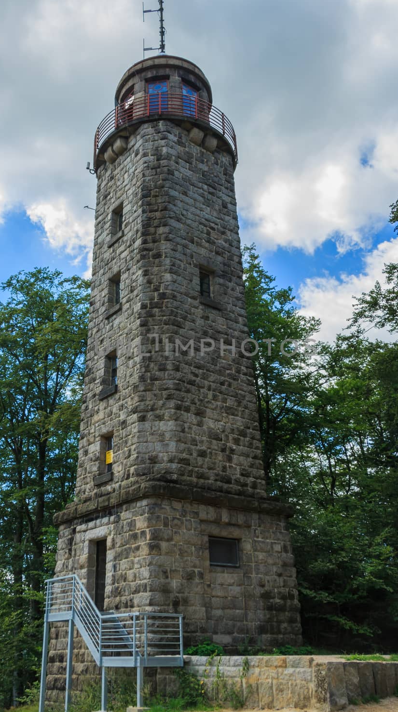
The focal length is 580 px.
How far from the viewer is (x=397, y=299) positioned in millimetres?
15687

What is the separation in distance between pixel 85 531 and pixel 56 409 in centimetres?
934

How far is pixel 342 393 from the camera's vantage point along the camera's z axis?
21.8 meters

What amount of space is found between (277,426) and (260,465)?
271 inches

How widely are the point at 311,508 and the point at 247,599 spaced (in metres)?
4.71

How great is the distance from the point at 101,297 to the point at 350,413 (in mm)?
10485

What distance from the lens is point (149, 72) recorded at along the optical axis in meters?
17.3

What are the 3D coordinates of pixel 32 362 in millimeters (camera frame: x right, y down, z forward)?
(-6395, 265, 22501)

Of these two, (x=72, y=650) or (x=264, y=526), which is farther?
(x=264, y=526)

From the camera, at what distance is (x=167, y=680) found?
31.3 feet

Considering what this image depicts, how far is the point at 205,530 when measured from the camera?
1161 cm

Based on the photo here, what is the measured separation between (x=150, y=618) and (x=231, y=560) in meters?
2.36

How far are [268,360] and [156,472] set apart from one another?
8633mm

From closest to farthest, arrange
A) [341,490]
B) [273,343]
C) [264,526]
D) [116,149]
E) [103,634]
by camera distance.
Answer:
[103,634] < [264,526] < [116,149] < [273,343] < [341,490]

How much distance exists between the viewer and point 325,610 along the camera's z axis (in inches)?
592

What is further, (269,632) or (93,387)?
(93,387)

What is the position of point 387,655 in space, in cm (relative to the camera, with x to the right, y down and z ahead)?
(294, 468, 919)

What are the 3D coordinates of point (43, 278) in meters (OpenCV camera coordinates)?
(-6.45, -3.24, 24.23)

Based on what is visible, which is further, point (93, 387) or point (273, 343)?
point (273, 343)

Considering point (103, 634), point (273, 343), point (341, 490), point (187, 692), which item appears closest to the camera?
point (187, 692)

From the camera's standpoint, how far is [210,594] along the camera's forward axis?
11181 millimetres

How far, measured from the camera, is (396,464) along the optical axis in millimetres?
19362

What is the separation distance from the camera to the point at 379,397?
1865 centimetres
